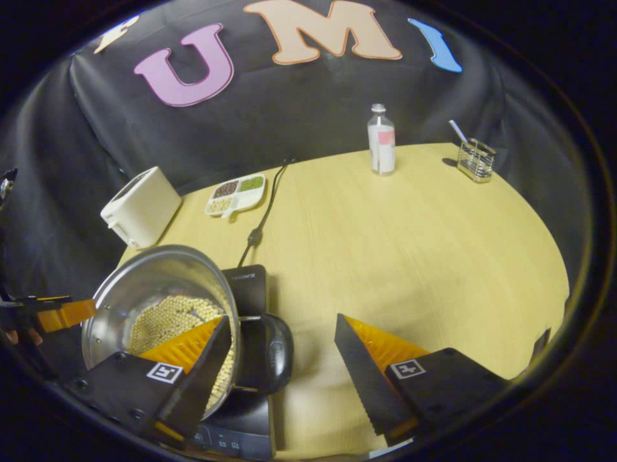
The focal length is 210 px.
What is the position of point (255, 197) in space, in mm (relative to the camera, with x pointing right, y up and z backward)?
(-122, 90, -464)

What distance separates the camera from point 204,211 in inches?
19.32

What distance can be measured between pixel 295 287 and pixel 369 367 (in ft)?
0.713

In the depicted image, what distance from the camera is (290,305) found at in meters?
0.269

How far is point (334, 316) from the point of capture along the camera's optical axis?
247 millimetres

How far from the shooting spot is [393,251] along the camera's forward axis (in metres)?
0.309

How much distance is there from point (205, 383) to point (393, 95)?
728 millimetres

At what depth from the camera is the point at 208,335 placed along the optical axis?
0.348 feet

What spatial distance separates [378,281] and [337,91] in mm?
542

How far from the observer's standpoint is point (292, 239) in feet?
1.208

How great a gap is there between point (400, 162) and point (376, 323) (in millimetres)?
483

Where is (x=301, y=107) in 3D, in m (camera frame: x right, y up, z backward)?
(-0.005, 0.393, -0.484)

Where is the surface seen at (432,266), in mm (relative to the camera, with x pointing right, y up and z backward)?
(191, -59, -270)

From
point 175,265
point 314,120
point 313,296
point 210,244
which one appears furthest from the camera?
point 314,120

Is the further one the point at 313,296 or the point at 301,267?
the point at 301,267

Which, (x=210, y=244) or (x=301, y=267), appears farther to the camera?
(x=210, y=244)

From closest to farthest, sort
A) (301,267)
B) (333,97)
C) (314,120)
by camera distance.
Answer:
1. (301,267)
2. (333,97)
3. (314,120)

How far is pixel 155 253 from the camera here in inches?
8.36

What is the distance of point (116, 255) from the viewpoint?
48.4cm

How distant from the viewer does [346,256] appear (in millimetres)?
318

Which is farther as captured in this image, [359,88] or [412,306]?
[359,88]

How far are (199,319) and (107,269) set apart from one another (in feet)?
1.871

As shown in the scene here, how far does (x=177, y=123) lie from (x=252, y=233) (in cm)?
48.1
